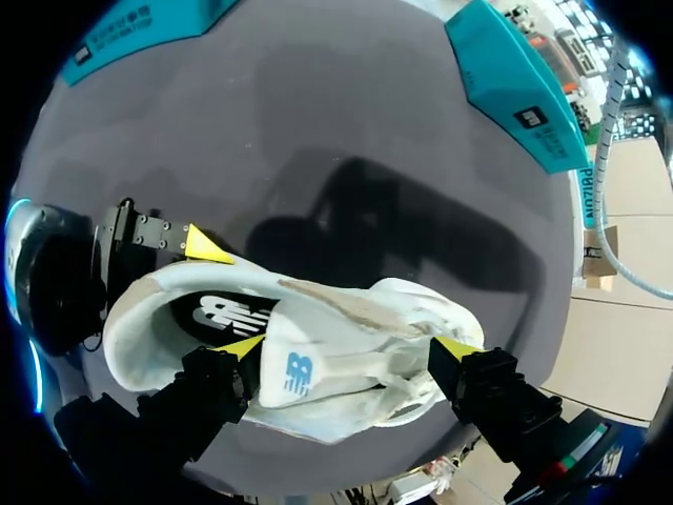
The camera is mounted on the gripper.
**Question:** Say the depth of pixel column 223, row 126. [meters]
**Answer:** Roughly 0.151 m.

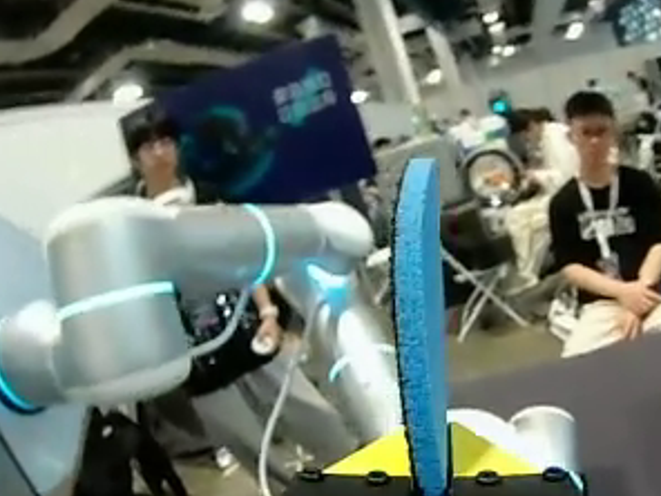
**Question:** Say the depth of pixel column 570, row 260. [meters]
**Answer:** Roughly 1.584 m.

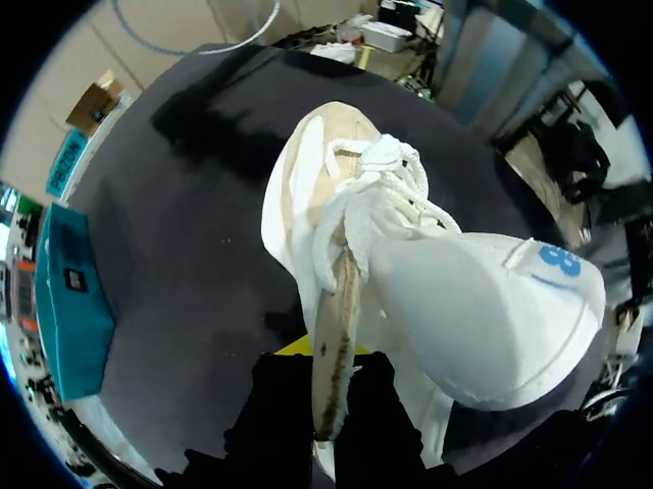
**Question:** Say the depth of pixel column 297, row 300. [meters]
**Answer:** Roughly 0.220 m.

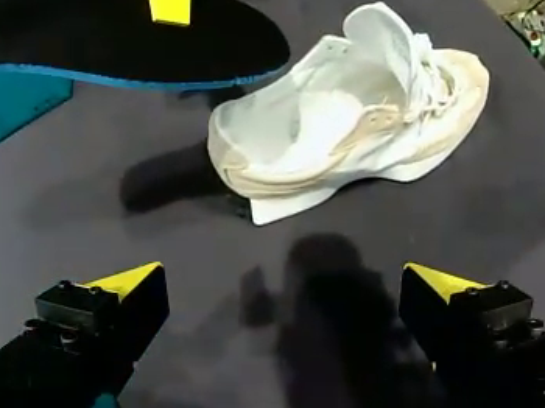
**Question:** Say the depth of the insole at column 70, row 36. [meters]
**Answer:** Roughly 0.110 m.

